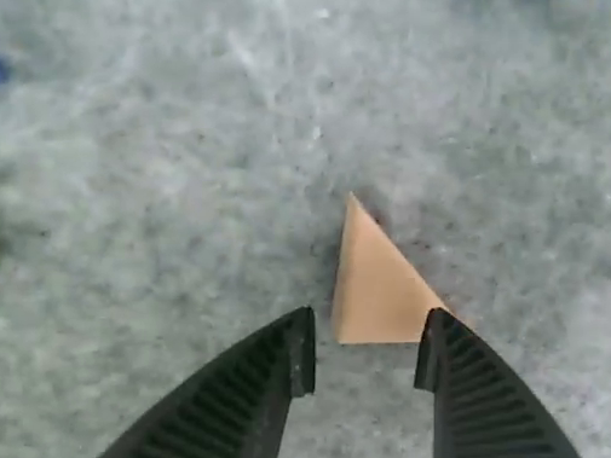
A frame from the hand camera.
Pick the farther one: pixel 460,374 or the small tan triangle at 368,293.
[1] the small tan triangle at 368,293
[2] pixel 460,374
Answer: [1] the small tan triangle at 368,293
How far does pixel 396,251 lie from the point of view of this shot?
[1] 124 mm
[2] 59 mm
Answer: [1] 124 mm
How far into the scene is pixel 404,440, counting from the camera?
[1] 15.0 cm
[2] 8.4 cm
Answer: [1] 15.0 cm
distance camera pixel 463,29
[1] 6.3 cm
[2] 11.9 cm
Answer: [2] 11.9 cm
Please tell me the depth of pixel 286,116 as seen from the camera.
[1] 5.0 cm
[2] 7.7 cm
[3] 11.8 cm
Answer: [3] 11.8 cm
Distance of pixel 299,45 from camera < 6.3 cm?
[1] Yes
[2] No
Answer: [2] No
